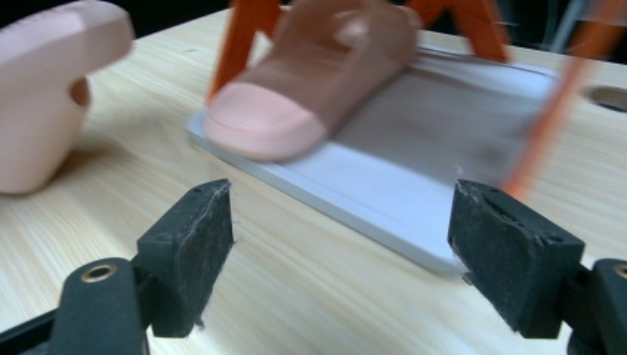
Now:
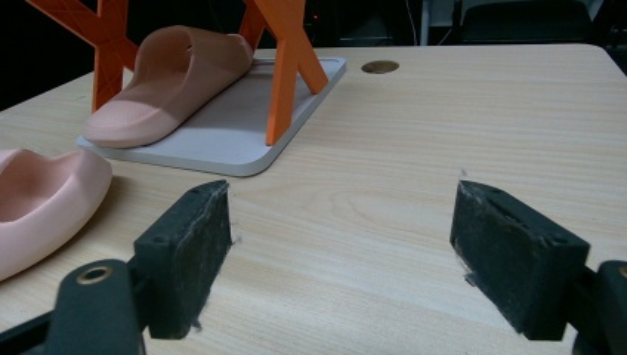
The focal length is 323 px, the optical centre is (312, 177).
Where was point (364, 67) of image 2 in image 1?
[593, 95]
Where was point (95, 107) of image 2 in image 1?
[219, 82]
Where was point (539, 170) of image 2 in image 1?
out of view
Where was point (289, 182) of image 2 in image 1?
hidden
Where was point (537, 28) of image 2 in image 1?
out of view
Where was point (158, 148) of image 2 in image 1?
[299, 174]
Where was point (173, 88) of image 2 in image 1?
[324, 77]
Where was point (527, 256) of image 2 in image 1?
on the gripper
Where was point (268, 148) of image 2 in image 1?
hidden
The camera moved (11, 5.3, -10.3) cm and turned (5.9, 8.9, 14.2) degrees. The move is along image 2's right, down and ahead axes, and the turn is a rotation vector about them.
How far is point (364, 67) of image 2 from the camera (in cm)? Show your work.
In image 1: (593, 95)
Lens distortion: small
Corrected for the turn = (593, 95) rotated by (-5.9, -8.9, -14.2) degrees = (489, 84)
Disparity in x = 489 − 364 = 125 px
Pixels from centre = 489 − 312 = 177 px
Depth = (focal length × move right − pixels from centre × move ahead) / disparity = (323 × 11 − 177 × (-10.3)) / 125 = (3553 − (-1823.1)) / 125 = 5376.1 / 125 = 43.0 cm
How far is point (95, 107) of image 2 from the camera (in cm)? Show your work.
In image 1: (219, 82)
Lens distortion: small
Corrected for the turn = (219, 82) rotated by (-5.9, -8.9, -14.2) degrees = (147, 145)
Disparity in x = 147 − 95 = 52 px
Pixels from centre = 147 − 312 = -165 px
Depth = (focal length × move right − pixels from centre × move ahead) / disparity = (323 × 11 − (-165) × (-10.3)) / 52 = (3553 − 1699.5) / 52 = 1853.5 / 52 = 35.6 cm
